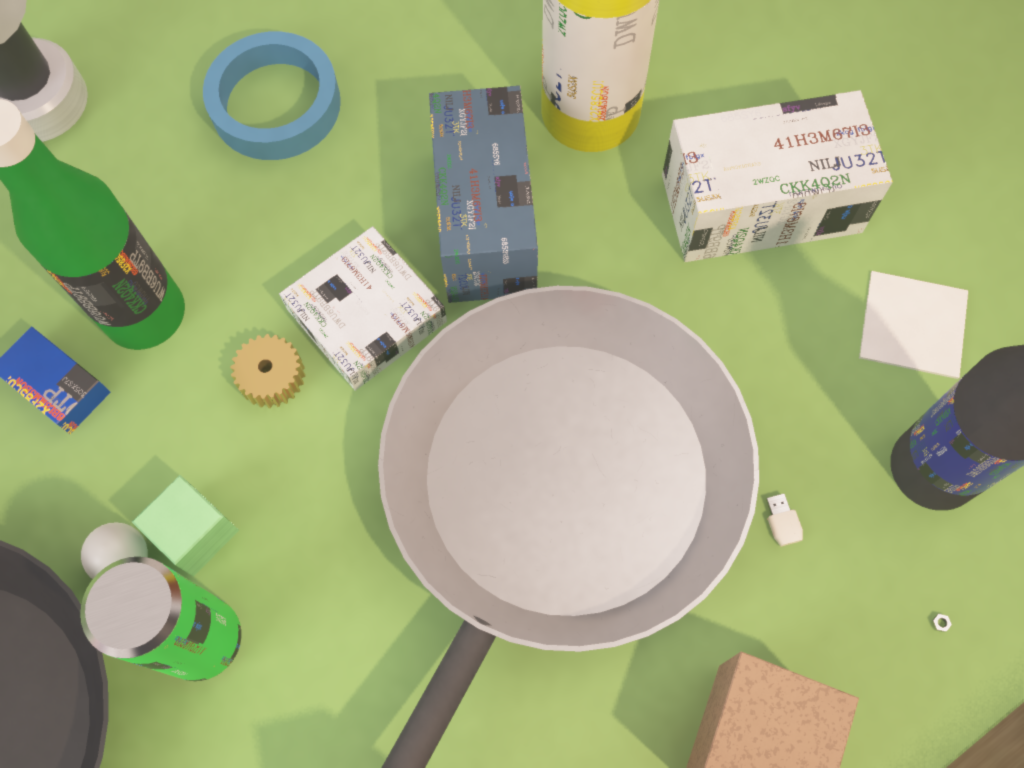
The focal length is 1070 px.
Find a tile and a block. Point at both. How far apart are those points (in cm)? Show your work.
Tile: pixel (914, 324), depth ≈ 75.2 cm
Block: pixel (185, 526), depth ≈ 67.0 cm
Gap in the image plane ≈ 50.3 cm
Depth gap = 75.2 − 67.0 = 8.2 cm
Straight-line distance = √(gap in the image plane² + depth gap²) = √(50.3² + 8.2²) = 51.0 cm
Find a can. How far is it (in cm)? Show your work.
Position in the image: (159, 620)
Edge pixels: (146, 667), (177, 573)
Apparent size = √((177 − 146)² + (667 − 573)²) = 99 px
True size ≈ 5.5 cm
Depth = focal length × true size / apparent size = 1070 × 5.5 / 99 = 59.4 cm
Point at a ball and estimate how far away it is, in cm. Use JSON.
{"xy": [111, 546], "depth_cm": 66.8}
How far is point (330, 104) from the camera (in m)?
0.801
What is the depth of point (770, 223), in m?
0.740
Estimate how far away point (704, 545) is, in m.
0.684
